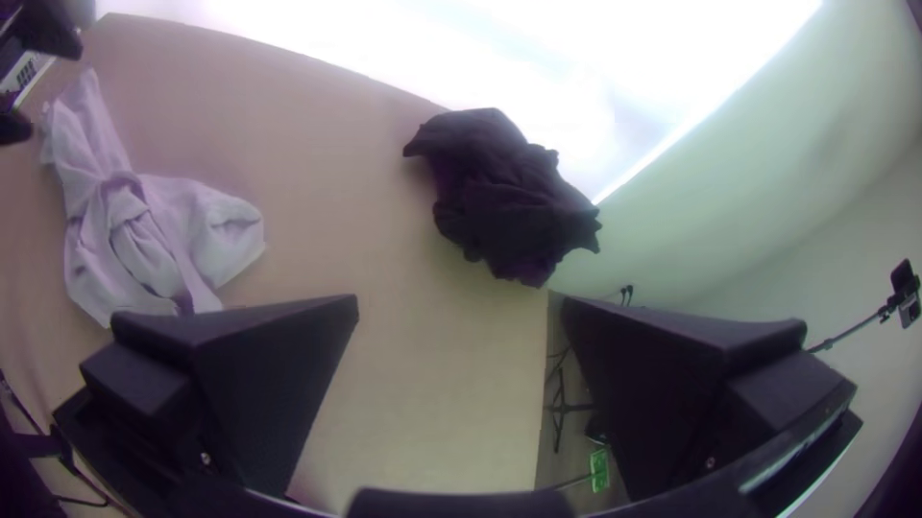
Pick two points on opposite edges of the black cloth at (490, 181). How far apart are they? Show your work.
True size ≈ 27.1 cm
Opposite edges: (443, 114), (553, 269)
Size in pixels = √((553 - 443)² + (269 - 114)²) = 190 px
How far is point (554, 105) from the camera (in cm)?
67.1
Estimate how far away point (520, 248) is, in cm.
39.2
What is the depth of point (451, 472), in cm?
29.2
